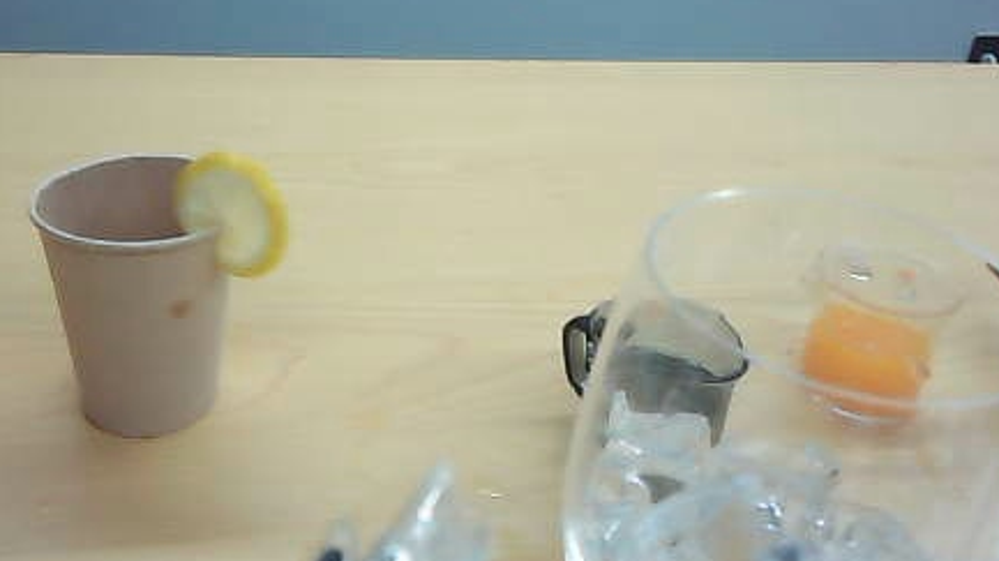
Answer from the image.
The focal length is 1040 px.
1. What's the actual width across the beige cup? Use millimeters.
63
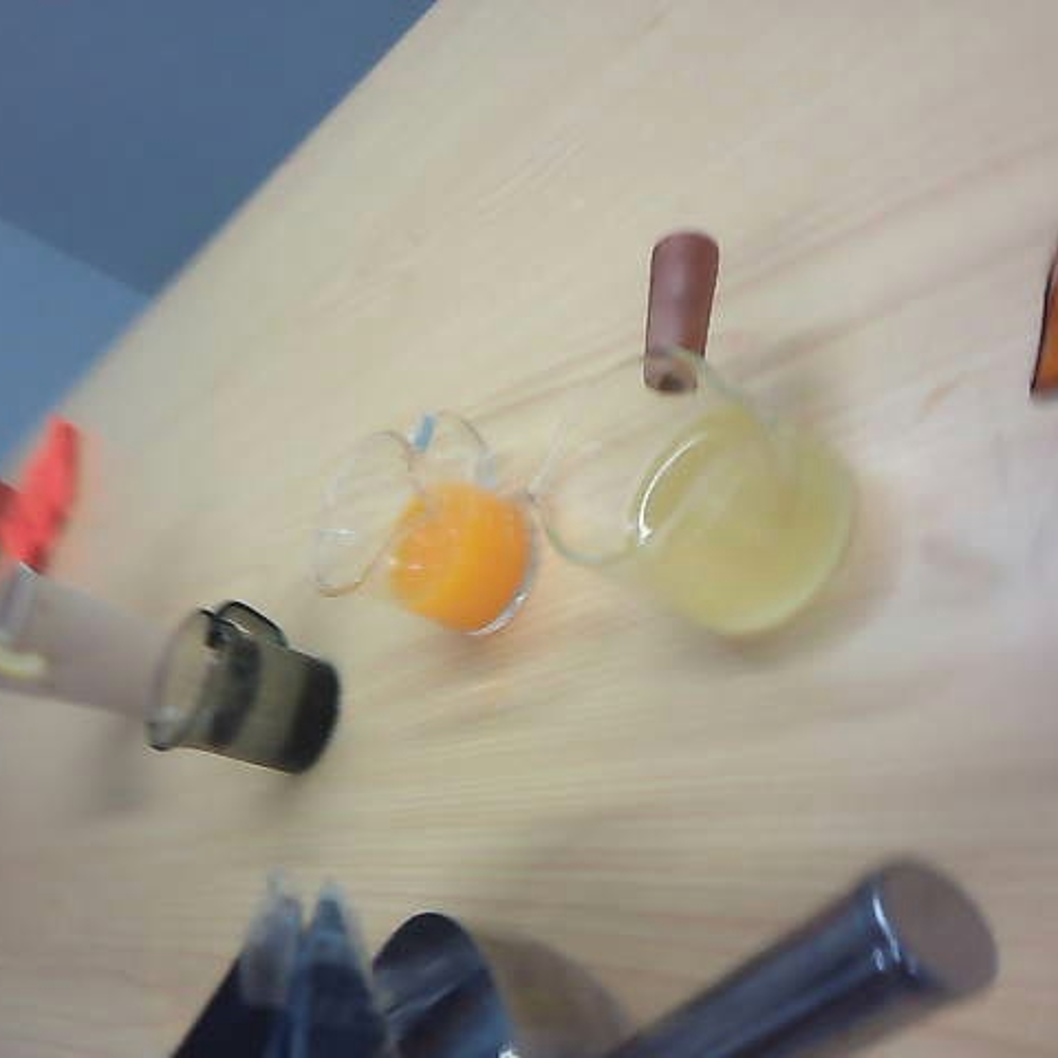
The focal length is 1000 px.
2. What's the actual width across the handle @ [686, 254]? Use millimeters.
16
